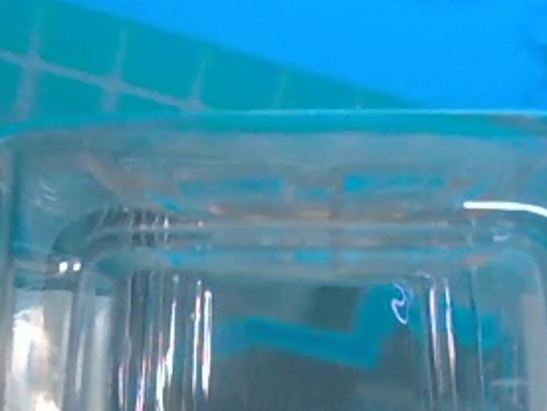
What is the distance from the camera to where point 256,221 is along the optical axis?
7.1 centimetres

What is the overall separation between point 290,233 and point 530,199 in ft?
0.074

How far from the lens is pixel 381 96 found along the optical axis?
0.363 metres

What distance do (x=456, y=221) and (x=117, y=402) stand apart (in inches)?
1.38

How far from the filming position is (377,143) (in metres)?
0.072

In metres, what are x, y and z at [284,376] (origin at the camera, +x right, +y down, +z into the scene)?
(0.001, 0.015, 0.069)

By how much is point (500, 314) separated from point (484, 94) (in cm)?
31.0

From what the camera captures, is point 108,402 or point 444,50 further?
point 444,50

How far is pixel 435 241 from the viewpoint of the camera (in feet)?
0.232

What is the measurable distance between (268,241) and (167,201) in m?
0.010

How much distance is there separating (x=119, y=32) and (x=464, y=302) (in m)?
0.305

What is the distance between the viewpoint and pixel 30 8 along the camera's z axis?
0.345 metres

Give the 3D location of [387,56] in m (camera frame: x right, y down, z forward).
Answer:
(0.053, -0.069, 0.355)

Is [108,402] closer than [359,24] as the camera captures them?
Yes

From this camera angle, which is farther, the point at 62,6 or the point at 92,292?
the point at 62,6

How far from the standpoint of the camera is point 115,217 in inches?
2.82

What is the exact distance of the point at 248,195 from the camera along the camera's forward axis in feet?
0.235

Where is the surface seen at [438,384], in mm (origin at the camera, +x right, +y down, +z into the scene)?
(15, 16, 69)

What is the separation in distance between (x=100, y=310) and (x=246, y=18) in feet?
0.956

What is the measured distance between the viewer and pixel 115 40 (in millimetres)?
351

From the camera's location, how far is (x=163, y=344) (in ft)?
0.233
